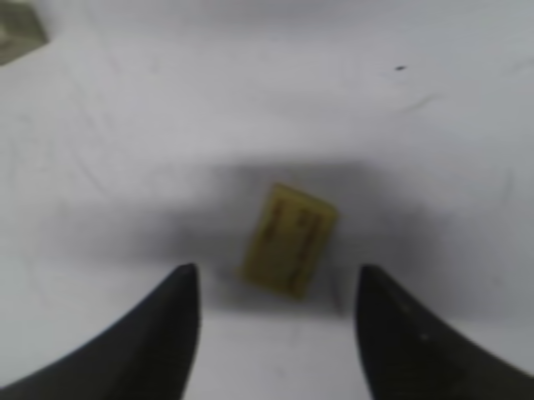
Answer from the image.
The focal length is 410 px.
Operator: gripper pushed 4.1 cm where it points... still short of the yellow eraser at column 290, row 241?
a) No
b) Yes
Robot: a) No
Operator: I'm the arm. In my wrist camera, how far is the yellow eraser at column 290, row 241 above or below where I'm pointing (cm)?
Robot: 1.0 cm up.
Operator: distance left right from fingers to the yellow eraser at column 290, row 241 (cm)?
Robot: 0.5 cm to the right.
